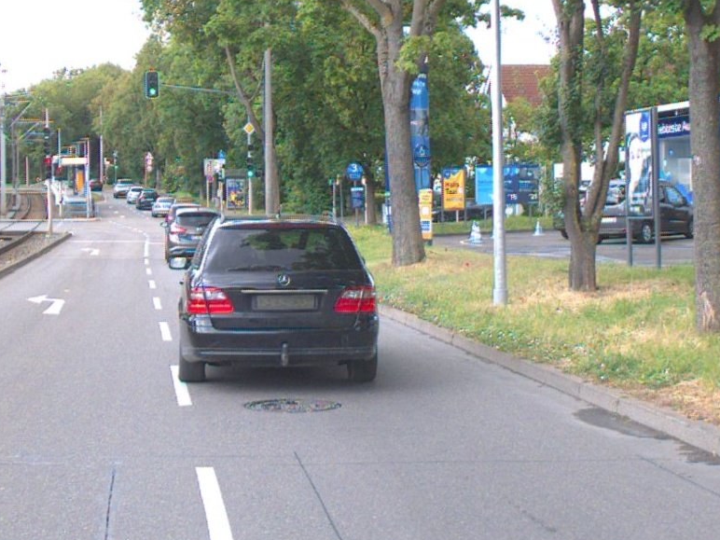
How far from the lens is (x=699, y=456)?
962 centimetres

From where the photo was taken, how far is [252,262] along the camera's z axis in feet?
41.2

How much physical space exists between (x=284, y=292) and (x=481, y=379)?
2.52 metres

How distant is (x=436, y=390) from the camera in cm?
1323

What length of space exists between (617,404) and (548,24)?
30.2ft

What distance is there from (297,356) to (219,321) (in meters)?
0.72

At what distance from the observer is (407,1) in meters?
33.1

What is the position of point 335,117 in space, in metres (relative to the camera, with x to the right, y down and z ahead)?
(-1.03, -6.07, 62.83)

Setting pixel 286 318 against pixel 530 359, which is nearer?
pixel 286 318

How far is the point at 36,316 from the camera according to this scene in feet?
70.6

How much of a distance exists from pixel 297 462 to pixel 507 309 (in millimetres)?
9812

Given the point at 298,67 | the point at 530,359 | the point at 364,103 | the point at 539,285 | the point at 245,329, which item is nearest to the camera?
the point at 245,329

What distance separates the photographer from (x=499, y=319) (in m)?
17.9

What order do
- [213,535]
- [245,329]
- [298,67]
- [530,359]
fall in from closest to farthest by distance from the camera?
[213,535] → [245,329] → [530,359] → [298,67]

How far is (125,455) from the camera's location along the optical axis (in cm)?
954

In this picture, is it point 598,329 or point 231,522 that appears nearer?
point 231,522

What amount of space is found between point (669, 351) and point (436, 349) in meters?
4.66

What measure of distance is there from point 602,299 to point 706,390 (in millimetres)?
7487

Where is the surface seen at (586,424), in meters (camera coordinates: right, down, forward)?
(1.64, 1.07, 11.11)

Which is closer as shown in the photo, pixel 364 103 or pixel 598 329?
pixel 598 329

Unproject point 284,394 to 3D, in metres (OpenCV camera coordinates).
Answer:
(-0.64, 1.00, 12.72)

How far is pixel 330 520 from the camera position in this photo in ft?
24.9

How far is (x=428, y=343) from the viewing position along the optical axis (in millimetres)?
17688
